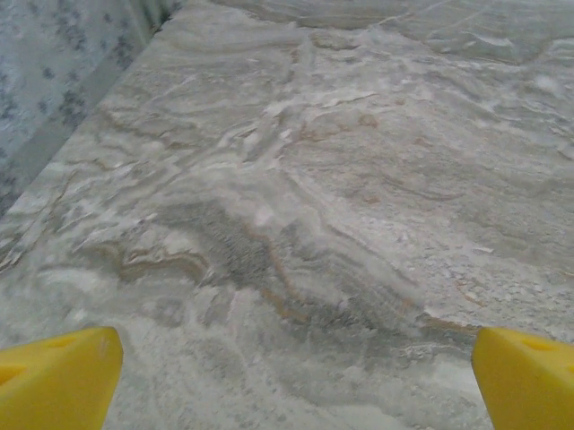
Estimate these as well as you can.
Comparing the spot at (541, 175) with the spot at (238, 382), the nearer to the camera is the spot at (238, 382).
Of the spot at (366, 417) and the spot at (110, 275), the one with the larger depth is the spot at (110, 275).
Of the spot at (536, 113) and the spot at (380, 264), the camera is closer to the spot at (380, 264).
Along the camera's viewing axis, the spot at (491, 228) is 194 mm out.
Measured point to point, the spot at (541, 175) and the spot at (110, 275) are 264 mm apart.
The direct distance between the spot at (380, 264) and the spot at (238, 382) works out to 92 mm.
Measured in 3D, the distance from the spot at (536, 113) to the spot at (366, 417) is 234 mm.
